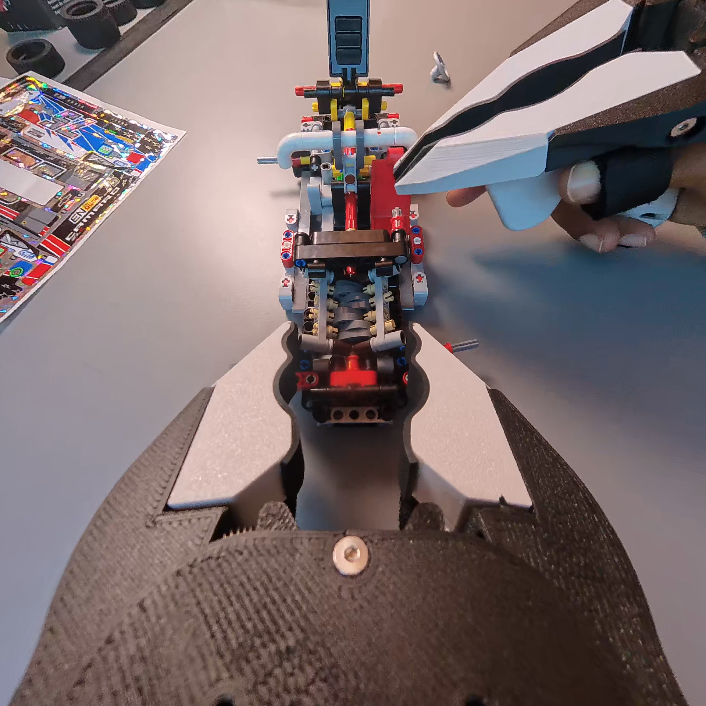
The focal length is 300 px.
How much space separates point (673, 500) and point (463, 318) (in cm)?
13.4

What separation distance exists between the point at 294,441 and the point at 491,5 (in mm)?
480

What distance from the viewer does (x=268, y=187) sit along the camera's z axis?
22.8cm

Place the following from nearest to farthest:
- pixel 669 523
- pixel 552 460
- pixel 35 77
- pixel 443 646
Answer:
pixel 443 646
pixel 552 460
pixel 669 523
pixel 35 77

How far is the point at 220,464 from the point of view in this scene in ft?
0.227

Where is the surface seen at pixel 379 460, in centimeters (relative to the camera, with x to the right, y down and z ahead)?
(1.4, 5.7, 15.5)

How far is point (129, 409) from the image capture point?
16.9 cm

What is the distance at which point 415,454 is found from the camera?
0.237 feet

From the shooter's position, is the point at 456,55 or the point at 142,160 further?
the point at 456,55

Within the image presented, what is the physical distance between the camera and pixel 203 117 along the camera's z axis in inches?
10.26

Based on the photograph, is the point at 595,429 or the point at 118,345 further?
the point at 118,345

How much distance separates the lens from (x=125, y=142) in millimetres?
249

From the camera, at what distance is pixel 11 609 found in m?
0.136

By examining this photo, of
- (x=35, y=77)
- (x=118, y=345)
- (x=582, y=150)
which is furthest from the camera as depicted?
(x=35, y=77)

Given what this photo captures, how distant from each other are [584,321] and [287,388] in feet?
0.600

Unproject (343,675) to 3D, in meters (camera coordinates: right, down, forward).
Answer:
(-0.001, 0.042, 0.038)

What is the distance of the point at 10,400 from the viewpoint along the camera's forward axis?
0.172 metres

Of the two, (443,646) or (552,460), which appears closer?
(443,646)

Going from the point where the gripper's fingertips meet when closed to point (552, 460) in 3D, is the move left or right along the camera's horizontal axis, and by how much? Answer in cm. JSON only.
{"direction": "right", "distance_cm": 4.8}

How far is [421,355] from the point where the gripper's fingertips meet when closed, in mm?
53

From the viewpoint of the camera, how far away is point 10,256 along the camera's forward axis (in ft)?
0.679

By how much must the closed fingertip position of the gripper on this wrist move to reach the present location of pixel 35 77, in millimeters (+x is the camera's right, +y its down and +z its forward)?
(-283, -231, 111)

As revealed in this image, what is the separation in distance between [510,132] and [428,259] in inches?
3.46

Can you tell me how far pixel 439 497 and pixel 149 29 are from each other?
0.508 m

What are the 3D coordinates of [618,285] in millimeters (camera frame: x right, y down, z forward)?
(168, -43, 188)

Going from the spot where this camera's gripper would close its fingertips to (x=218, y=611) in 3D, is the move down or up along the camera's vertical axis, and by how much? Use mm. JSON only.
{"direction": "down", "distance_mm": 53}

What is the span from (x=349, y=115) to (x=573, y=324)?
0.186 metres
